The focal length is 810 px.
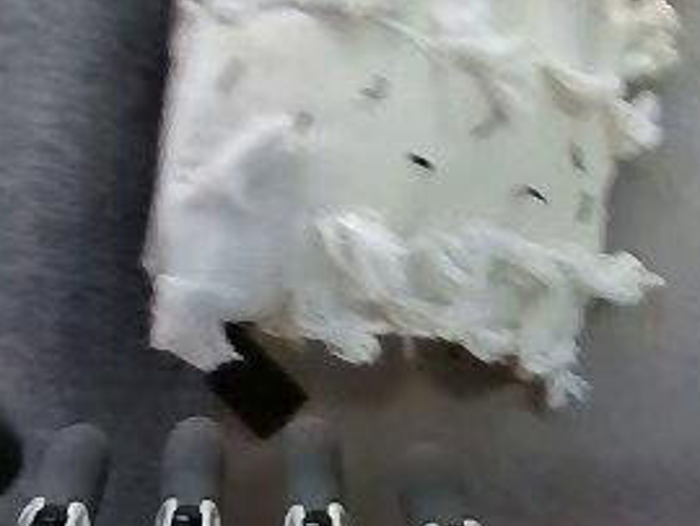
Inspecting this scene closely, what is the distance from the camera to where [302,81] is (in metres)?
0.427

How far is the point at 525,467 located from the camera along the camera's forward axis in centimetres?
65.6

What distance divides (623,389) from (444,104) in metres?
0.284

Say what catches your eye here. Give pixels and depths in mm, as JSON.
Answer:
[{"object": "cushion", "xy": [413, 68], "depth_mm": 452}]

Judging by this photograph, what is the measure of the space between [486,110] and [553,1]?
0.086m

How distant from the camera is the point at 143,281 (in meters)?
0.471

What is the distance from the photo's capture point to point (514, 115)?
49.4 centimetres

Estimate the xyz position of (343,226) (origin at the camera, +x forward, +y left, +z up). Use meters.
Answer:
(0.434, 0.005, 0.018)

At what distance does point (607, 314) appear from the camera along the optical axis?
0.645 m

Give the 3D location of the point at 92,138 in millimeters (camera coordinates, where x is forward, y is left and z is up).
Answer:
(458, 152, 73)

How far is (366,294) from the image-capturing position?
1.492ft

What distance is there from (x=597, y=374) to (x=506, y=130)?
0.773 feet

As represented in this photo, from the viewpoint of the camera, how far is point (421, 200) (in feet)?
1.533

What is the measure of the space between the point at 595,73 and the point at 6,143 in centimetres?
36.7

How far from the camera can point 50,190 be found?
1.480 ft
